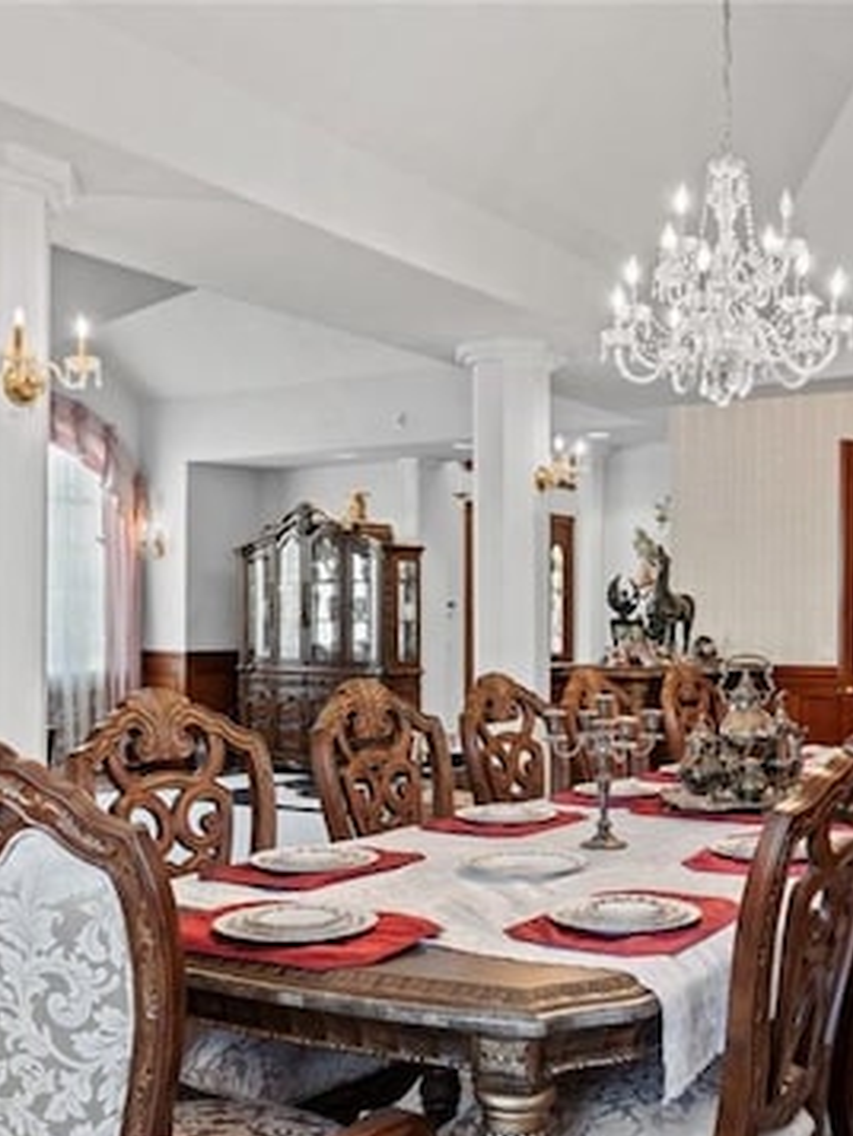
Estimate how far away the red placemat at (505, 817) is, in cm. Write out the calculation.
Edges: (422, 825), (587, 816)
Physical span ≈ 38.0 cm
Span in pixels = √((587 − 422)² + (825 − 816)²) = 165 px
Focal length ≈ 1320 px
Distance = focal length × physical span / span in pixels = 1320 × 38.0 / 165 = 304.0 cm
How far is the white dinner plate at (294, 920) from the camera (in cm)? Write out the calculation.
Edges: (211, 923), (378, 923)
Physical span ≈ 25.7 cm
Span in pixels = 378 − 211 = 167 px
Distance = focal length × physical span / span in pixels = 1320 × 25.7 / 167 = 203.1 cm
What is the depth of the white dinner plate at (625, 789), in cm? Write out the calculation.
Edges: (570, 789), (668, 787)
Physical span ≈ 28.1 cm
Span in pixels = √((668 − 570)² + (789 − 787)²) = 98 px
Distance = focal length × physical span / span in pixels = 1320 × 28.1 / 98 = 378.5 cm
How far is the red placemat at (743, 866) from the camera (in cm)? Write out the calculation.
Edges: (685, 859), (800, 869)
Physical span ≈ 22.6 cm
Span in pixels = √((800 − 685)² + (869 − 859)²) = 115 px
Distance = focal length × physical span / span in pixels = 1320 × 22.6 / 115 = 259.4 cm
